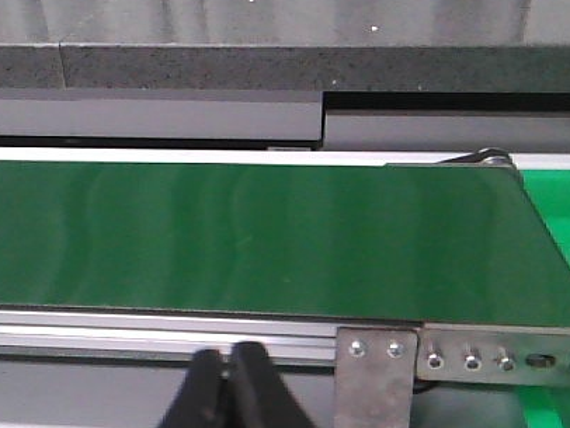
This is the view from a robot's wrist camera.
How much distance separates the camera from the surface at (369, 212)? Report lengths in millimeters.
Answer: 377 mm
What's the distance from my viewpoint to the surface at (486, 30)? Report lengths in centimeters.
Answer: 59.8 cm
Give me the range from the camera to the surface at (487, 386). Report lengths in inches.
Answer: 12.6 in
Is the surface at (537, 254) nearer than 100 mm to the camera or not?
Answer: no
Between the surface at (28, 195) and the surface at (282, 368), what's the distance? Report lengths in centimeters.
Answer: 17.5 cm
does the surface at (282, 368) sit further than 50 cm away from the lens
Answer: no
